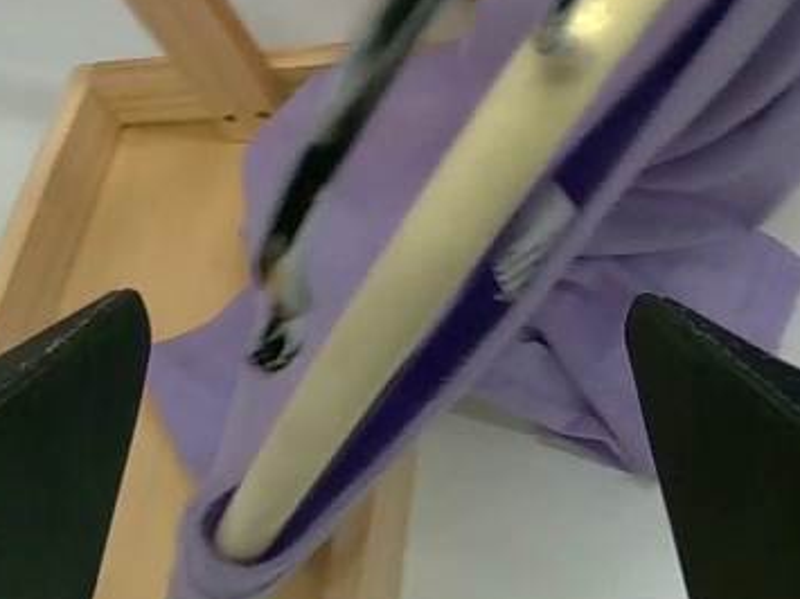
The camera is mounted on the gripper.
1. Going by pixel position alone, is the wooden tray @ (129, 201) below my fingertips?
No.
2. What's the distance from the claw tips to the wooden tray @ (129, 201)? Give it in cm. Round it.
~43 cm.
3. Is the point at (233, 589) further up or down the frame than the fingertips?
Down.
